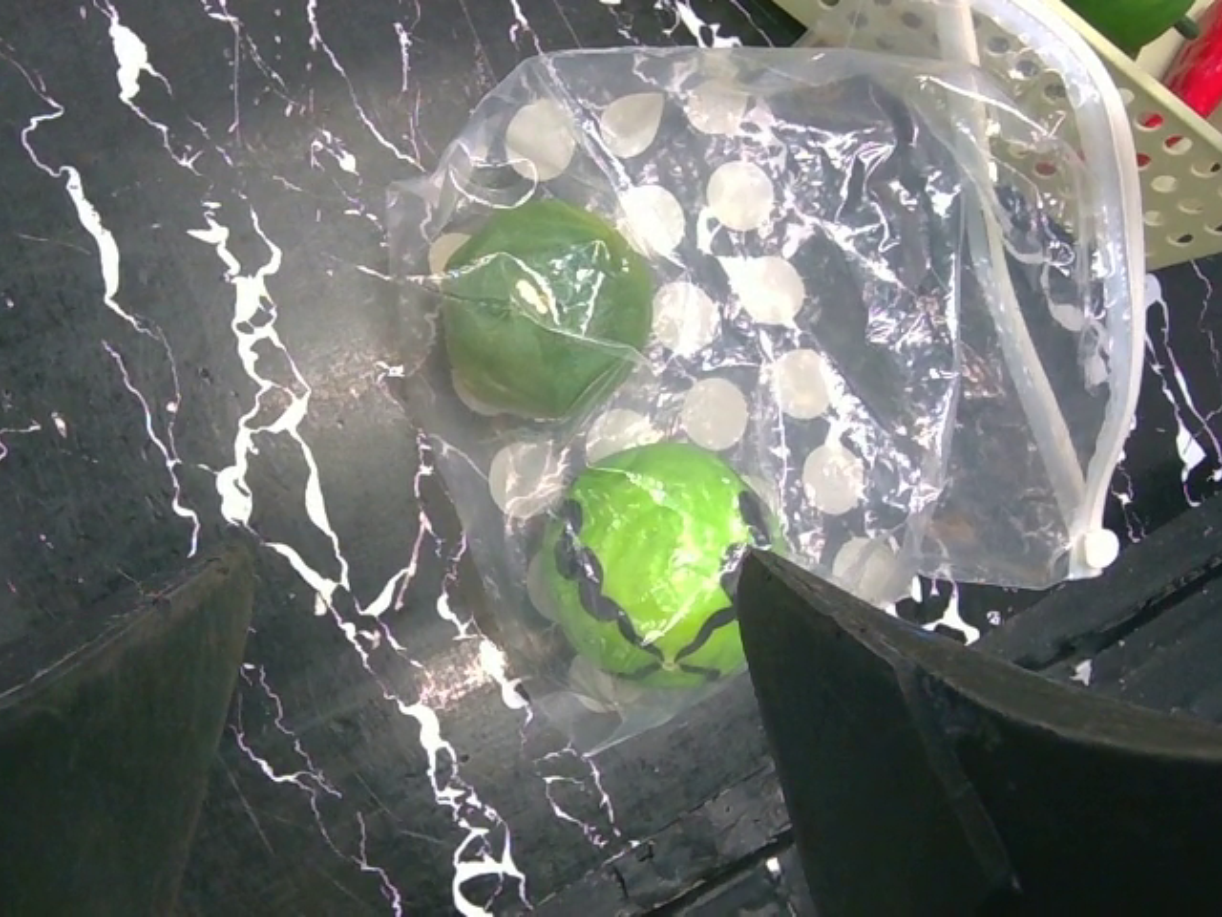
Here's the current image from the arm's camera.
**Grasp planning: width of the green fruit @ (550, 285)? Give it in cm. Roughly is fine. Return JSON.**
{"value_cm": 7}

